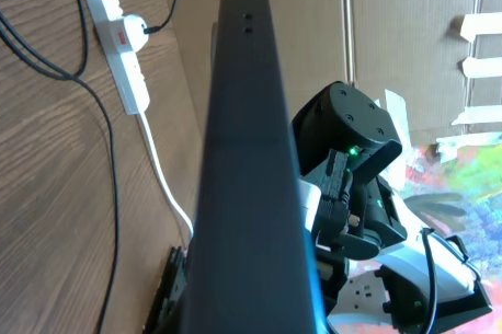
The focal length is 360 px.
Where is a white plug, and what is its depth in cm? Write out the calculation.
Location: (123, 37)
Edges: (104, 50), (147, 35)
Size in pixels = √((147 - 104)² + (50 - 35)²) = 46 px
Real size ≈ 6.6 cm
Distance = focal length × real size / size in pixels = 360 × 6.6 / 46 = 51.7 cm
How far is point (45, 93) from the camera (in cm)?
38.9
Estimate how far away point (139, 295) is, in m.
0.066
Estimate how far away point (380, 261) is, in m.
0.375
